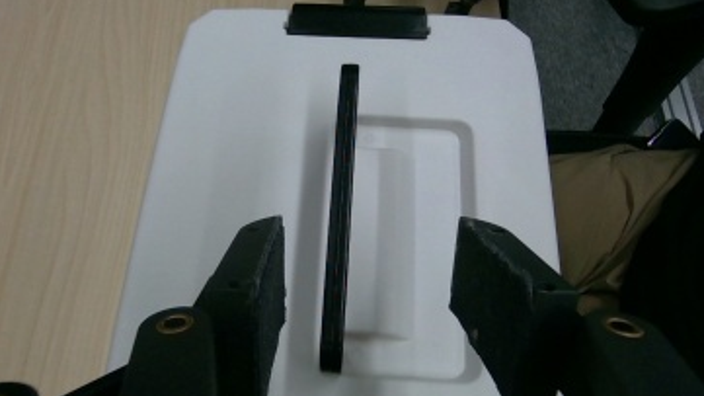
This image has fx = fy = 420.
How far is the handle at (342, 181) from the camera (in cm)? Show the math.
Real span ~ 12.2 cm
Endpoints: (330, 371), (350, 65)
Apparent span = sqrt((350 - 330)**2 + (371 - 65)**2) = 307 px
Depth = focal length * real span / apparent span = 420 * 12.2 / 307 = 16.7 cm
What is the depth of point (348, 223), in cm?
15.8
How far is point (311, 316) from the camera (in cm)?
16.6
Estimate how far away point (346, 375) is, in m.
0.158
